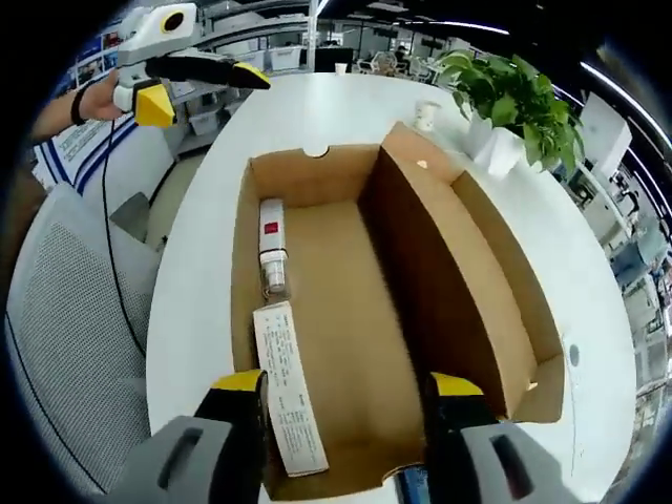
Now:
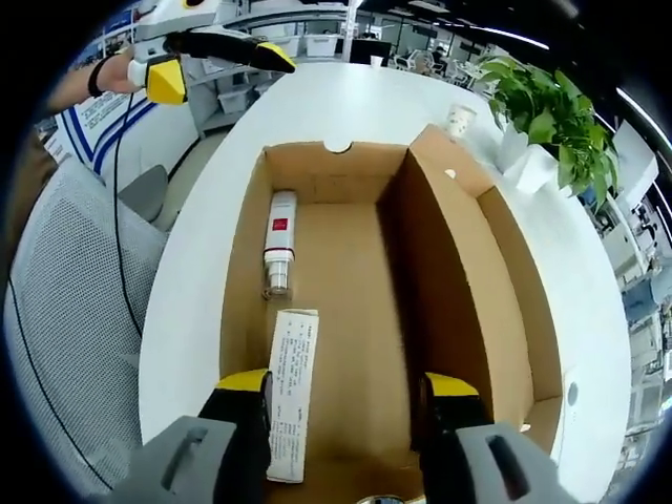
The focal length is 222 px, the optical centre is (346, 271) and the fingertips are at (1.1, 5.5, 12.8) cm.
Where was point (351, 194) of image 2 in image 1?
[332, 194]
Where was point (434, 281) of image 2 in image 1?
[421, 264]
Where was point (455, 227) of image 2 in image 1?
[435, 213]
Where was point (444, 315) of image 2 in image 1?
[436, 293]
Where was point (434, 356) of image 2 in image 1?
[431, 336]
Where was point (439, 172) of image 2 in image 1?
[412, 165]
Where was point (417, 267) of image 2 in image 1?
[403, 253]
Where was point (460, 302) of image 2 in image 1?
[451, 283]
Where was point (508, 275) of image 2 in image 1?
[493, 254]
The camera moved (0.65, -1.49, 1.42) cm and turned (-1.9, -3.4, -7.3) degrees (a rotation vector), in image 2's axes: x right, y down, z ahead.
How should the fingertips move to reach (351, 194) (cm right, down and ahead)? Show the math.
In image 1: (332, 194)
Lens distortion: small
With the camera's turn undone = (332, 194) rotated by (1.9, 3.4, 7.3) degrees = (356, 185)
Parallax in y = 185 - 194 = -9 px, too small to triangulate
Estimated depth: about 25.4 cm
Right of the camera: about 0.6 cm
Down from the camera: about -9.1 cm
Offset = (right, down, depth) - fingertips = (0.6, -9.1, 25.4) - (1.1, 5.5, 12.8) = (-0.5, -14.6, 12.6) cm
Between the fingers? no
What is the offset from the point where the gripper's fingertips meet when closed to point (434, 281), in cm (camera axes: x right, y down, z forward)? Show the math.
In image 1: (421, 264)
Lens distortion: too large to triangulate
Estimated depth: about 17.4 cm
Right of the camera: about 7.3 cm
Down from the camera: about 0.9 cm
Offset = (right, down, depth) - fingertips = (7.3, 0.9, 17.4) - (1.1, 5.5, 12.8) = (6.2, -4.6, 4.6) cm
Between the fingers? no
